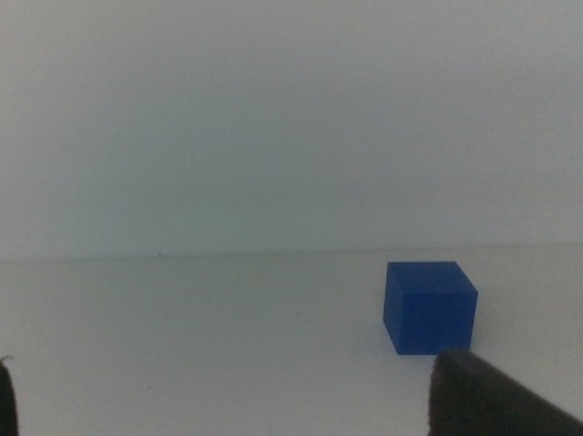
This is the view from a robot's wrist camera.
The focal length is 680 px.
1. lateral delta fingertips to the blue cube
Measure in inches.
right 5.9 inches
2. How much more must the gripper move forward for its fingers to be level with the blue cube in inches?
12.3 inches
